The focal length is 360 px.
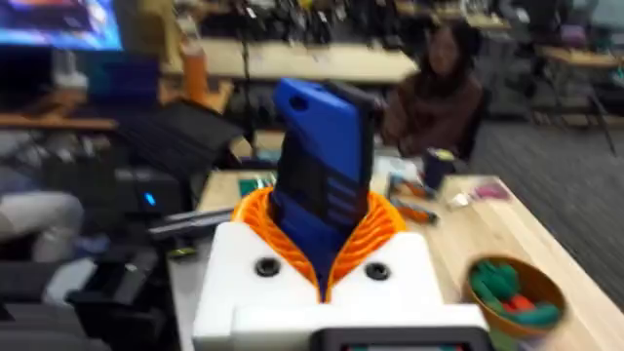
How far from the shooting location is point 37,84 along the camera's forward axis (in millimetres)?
1594

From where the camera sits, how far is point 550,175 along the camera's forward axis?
8.001ft

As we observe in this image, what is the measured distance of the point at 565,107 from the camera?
11.190 feet

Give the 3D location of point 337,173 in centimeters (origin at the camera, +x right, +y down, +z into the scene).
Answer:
(1.0, 0.1, 16.7)

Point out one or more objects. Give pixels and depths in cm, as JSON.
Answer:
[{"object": "bucket", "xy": [513, 291], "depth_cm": 53.8}, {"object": "blue screwdriver", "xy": [322, 175], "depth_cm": 16.9}]

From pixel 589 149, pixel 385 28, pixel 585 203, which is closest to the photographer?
pixel 585 203

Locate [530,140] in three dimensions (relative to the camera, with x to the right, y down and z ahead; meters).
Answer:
(1.777, -0.245, 2.957)

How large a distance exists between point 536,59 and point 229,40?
2982mm

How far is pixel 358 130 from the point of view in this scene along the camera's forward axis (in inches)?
6.38

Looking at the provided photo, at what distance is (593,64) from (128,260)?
3.912 metres

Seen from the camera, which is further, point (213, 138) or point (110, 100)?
point (110, 100)

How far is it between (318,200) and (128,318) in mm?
269

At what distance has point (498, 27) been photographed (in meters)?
3.451

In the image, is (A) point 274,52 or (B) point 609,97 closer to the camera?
(A) point 274,52

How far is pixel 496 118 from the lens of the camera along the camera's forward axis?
3.387m

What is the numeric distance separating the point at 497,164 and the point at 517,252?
6.557 ft

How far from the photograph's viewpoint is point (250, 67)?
206.3 cm

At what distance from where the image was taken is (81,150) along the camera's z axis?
2.140 metres
